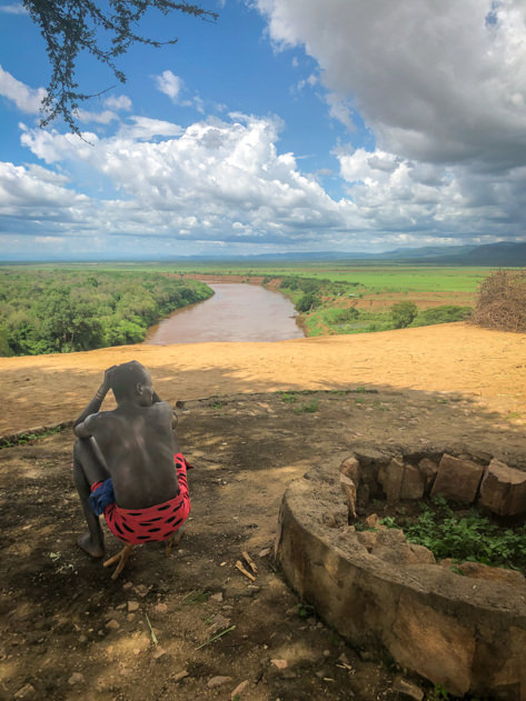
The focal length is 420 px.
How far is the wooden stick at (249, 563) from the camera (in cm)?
298.3
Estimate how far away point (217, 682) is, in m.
2.062
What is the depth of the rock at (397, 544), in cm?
281.1
